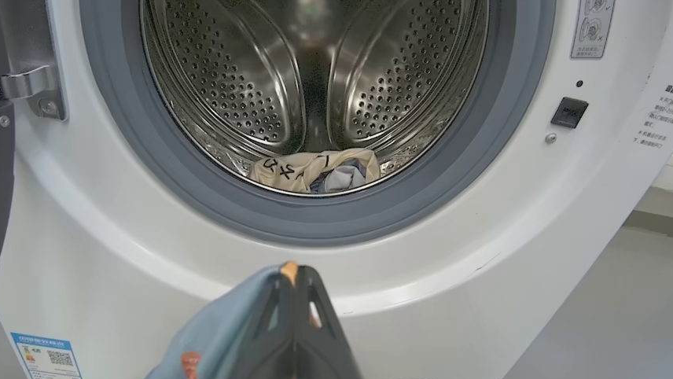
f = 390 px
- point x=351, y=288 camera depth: 384 millimetres
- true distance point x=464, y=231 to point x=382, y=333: 139 millimetres
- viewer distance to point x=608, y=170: 321 millimetres
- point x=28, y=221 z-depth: 296 millimetres
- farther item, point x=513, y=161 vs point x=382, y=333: Point x=382, y=333
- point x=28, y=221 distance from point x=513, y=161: 412 millimetres
